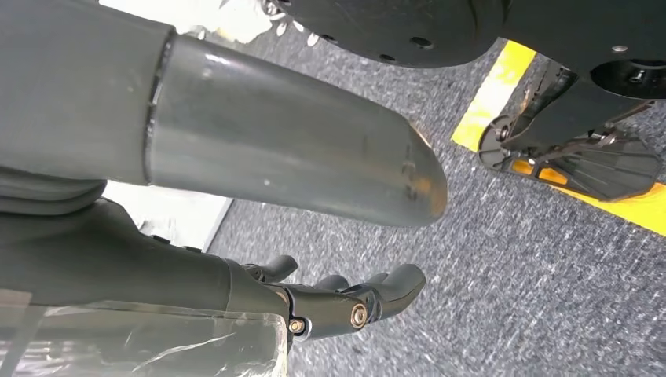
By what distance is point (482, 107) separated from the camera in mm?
812

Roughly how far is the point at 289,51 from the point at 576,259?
4.179ft

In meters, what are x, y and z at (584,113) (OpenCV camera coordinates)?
(0.230, -0.068, 0.319)

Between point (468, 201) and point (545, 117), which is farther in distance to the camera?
point (468, 201)

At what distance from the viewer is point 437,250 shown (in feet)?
2.650

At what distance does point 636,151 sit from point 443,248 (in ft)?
1.279

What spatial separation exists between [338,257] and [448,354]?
40.0 cm

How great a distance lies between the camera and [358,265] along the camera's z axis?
971 mm

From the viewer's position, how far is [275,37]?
1597 millimetres

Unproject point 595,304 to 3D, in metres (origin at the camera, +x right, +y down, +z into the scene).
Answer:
(0.433, 0.193, 0.574)

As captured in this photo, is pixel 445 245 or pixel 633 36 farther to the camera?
pixel 445 245

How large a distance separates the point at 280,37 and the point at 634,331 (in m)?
1.523

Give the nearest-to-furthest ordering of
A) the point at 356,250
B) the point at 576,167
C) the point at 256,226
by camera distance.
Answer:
1. the point at 576,167
2. the point at 356,250
3. the point at 256,226

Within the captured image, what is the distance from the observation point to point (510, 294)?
2.207ft

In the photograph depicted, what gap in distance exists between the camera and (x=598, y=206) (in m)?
0.603

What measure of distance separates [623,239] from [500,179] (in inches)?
9.09

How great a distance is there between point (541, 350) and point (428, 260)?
277mm

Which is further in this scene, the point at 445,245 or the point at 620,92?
the point at 445,245

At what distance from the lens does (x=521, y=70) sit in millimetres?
766

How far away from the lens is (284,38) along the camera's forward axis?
60.32 inches

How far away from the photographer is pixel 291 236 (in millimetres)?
1214

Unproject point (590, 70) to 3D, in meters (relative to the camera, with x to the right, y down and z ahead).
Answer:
(0.168, -0.077, 0.228)

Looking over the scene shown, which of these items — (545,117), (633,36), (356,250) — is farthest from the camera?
(356,250)
